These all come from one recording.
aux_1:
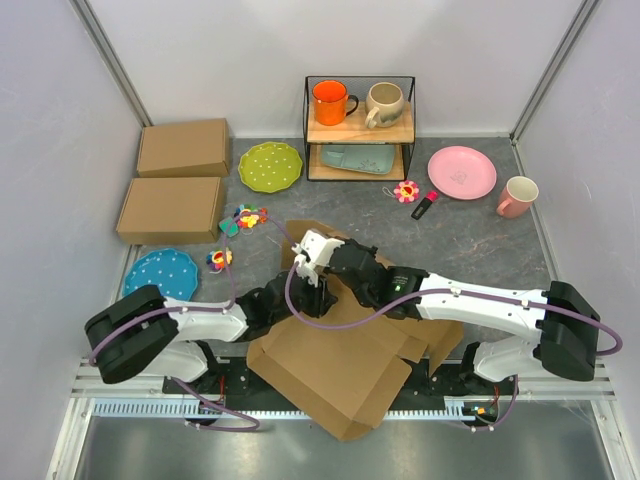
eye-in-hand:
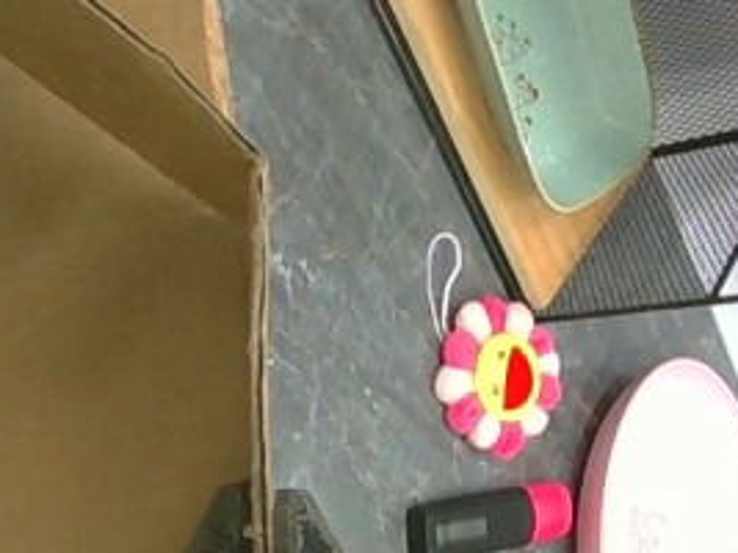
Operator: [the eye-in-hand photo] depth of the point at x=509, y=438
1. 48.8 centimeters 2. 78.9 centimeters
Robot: 1
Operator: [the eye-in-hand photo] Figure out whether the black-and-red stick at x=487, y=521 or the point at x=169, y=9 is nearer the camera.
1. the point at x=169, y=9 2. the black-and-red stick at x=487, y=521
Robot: 1
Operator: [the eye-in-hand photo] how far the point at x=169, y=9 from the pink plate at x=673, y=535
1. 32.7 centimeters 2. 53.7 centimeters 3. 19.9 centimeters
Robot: 2
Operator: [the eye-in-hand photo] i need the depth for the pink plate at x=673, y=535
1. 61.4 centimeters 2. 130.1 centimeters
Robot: 1
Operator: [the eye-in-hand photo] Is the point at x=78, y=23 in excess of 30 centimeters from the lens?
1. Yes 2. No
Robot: 2
